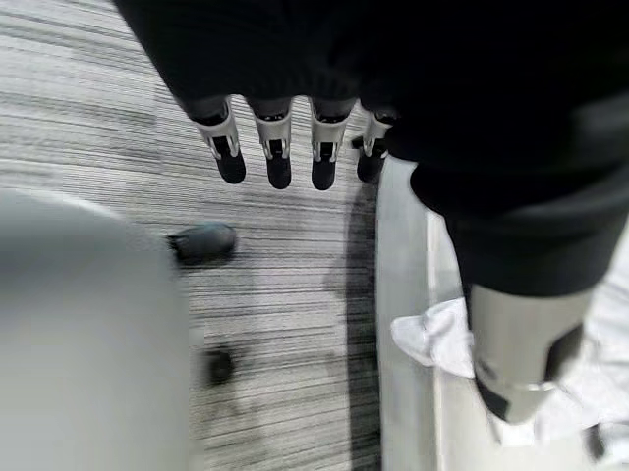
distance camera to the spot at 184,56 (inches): 2.9
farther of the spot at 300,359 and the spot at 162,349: spot at 300,359
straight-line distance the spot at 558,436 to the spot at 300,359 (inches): 17.4
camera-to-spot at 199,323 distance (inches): 22.5
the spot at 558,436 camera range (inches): 13.0
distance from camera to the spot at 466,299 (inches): 3.1
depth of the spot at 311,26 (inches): 2.4
